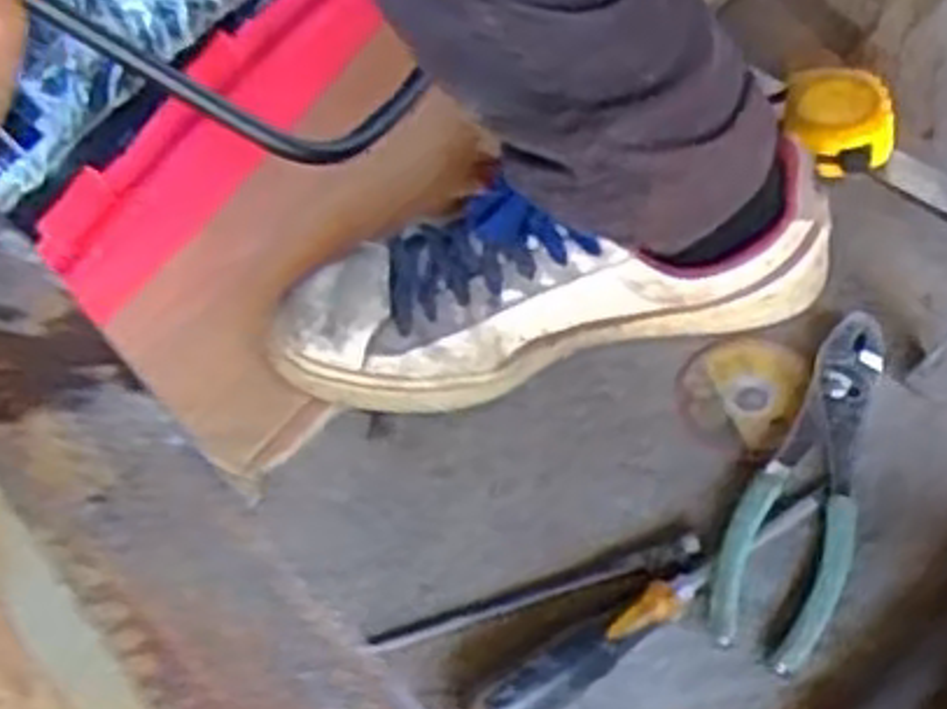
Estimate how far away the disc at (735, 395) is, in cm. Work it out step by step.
Opposite edges: (676, 383), (807, 383)
Actual span across the line of sight: about 6.5 cm
Span in pixels = 807 - 676 = 131 px
Focal length: about 1380 px
Distance = focal length * actual span / span in pixels = 1380 * 6.5 / 131 = 68.5 cm
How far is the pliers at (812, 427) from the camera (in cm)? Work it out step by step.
Opposite edges: (861, 312), (727, 646)
Actual span across the line of sight: about 16.6 cm
Span in pixels = sqrt((861 - 727)^2 + (646 - 312)^2) = 360 px
Distance = focal length * actual span / span in pixels = 1380 * 16.6 / 360 = 63.6 cm
